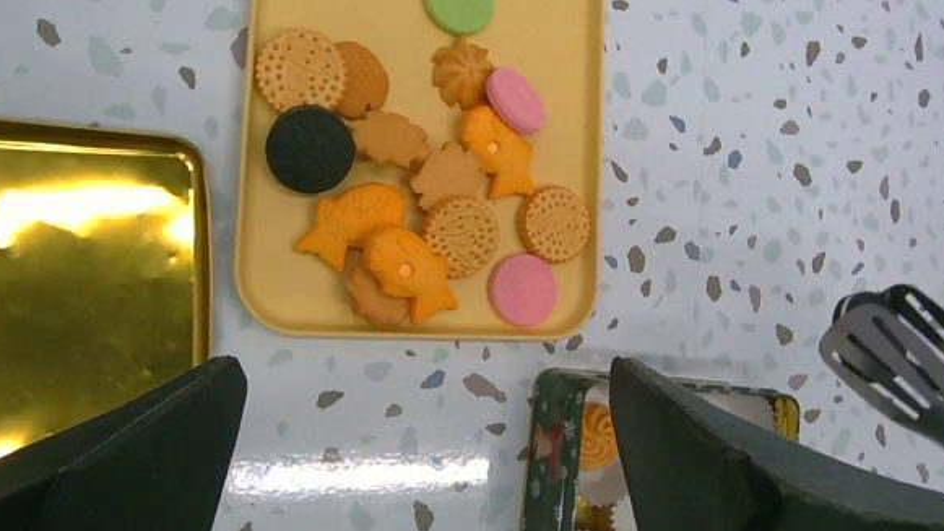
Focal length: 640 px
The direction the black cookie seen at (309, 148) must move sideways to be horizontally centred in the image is right.
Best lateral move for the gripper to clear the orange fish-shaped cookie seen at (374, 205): right.
